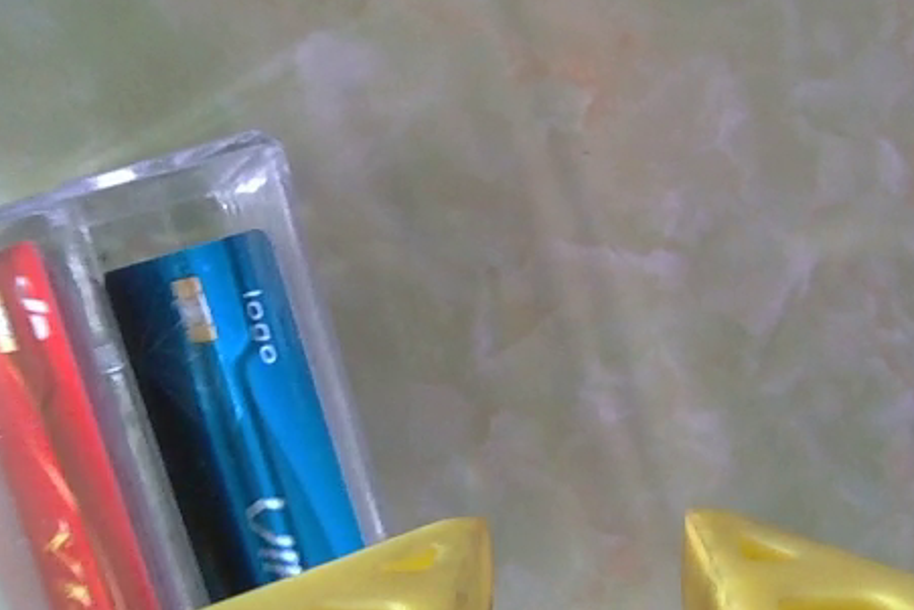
distance left right from fingers to the blue credit card near 252,404? In cm, please. A rough figure will do. Tell me briefly.
=> 5 cm left, approximately.
How far forward until the jaws are level with the blue credit card near 252,404? In cm, please. A rough figure will do. Tell me briefly.
=> Around 3 cm to go.
